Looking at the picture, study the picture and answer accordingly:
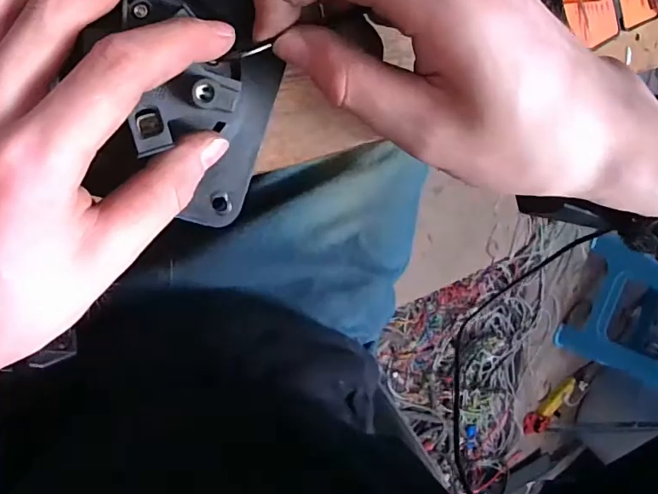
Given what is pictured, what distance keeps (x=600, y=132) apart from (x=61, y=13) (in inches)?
7.39

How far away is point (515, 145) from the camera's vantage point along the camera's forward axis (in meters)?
0.16

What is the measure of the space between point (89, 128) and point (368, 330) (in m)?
0.47

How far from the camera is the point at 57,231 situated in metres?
0.14

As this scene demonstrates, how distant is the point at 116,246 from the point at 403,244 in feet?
1.45

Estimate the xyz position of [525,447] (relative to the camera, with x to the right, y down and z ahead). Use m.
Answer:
(0.694, 0.651, 1.555)

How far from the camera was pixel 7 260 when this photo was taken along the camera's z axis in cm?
13.8

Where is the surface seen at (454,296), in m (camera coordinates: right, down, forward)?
(0.332, 0.131, 1.329)

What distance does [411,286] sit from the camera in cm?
127.3

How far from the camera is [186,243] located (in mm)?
467

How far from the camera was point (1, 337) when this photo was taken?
15.5 centimetres

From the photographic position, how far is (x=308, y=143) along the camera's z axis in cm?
31.3

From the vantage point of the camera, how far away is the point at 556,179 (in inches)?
6.86

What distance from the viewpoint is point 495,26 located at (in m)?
0.14

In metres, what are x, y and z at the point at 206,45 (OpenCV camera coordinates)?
(-0.038, -0.065, 0.157)
